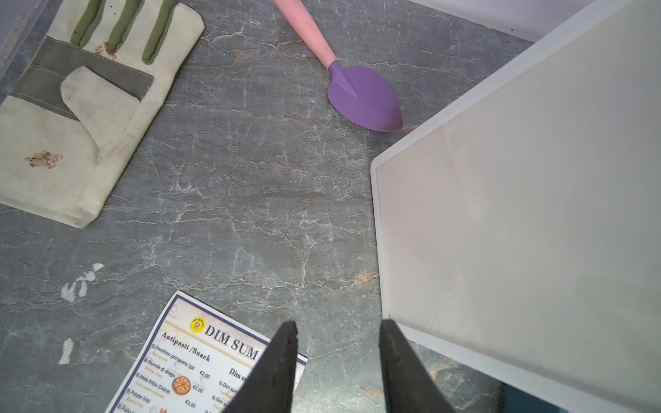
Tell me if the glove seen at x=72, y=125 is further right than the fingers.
no
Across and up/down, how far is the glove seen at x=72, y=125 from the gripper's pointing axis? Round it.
27 centimetres left; 5 centimetres up
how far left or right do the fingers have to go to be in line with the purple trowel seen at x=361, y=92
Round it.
3 centimetres right
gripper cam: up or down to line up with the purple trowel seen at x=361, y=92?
up
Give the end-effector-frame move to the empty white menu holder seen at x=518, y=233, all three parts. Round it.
10 centimetres right; 2 centimetres up; 5 centimetres forward
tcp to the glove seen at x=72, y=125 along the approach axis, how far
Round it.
18 centimetres
